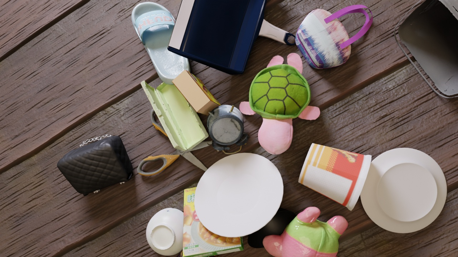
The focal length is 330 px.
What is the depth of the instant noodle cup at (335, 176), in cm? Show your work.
Edge pixels: (303, 162), (363, 185)
True size ≈ 14.0 cm
Size in the image = √((363 - 303)² + (185 - 162)²) = 64 px
Depth = focal length · true size / size in the image = 330 · 14.0 / 64 = 72.2 cm
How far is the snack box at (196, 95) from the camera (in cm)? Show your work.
Edge pixels: (179, 74), (211, 111)
True size ≈ 11.3 cm
Size in the image = √((211 - 179)² + (111 - 74)²) = 49 px
Depth = focal length · true size / size in the image = 330 · 11.3 / 49 = 76.1 cm
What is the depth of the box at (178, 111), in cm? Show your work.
Edge pixels: (144, 81), (182, 150)
True size ≈ 18.8 cm
Size in the image = √((182 - 144)² + (150 - 81)²) = 79 px
Depth = focal length · true size / size in the image = 330 · 18.8 / 79 = 78.5 cm
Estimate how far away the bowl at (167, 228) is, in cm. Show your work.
Edge pixels: (165, 208), (165, 255)
True size ≈ 11.6 cm
Size in the image = 255 - 208 = 47 px
Depth = focal length · true size / size in the image = 330 · 11.6 / 47 = 81.4 cm
